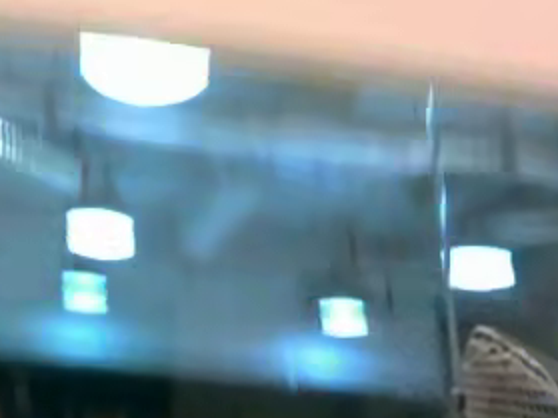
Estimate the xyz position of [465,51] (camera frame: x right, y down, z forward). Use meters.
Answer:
(0.185, -0.163, 0.706)

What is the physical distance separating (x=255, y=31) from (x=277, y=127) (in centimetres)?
57.0

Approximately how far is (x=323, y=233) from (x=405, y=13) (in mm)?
686

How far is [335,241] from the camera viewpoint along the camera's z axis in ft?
4.385

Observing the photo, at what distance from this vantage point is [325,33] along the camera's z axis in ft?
2.189

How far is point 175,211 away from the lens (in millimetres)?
1222

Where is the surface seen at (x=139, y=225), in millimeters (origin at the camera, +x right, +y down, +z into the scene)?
(-264, 31, 1213)

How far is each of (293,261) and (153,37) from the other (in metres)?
0.763

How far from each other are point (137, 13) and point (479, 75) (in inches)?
13.98

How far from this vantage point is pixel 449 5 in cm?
69.6

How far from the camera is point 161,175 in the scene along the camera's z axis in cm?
118.7

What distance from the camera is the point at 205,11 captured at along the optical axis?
0.634 m

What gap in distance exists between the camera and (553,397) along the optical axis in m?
0.084

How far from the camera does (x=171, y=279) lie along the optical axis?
4.167 ft

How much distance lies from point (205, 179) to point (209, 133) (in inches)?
3.50

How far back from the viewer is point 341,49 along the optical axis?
673mm

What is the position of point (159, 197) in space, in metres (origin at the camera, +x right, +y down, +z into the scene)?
(-0.224, -0.022, 1.202)
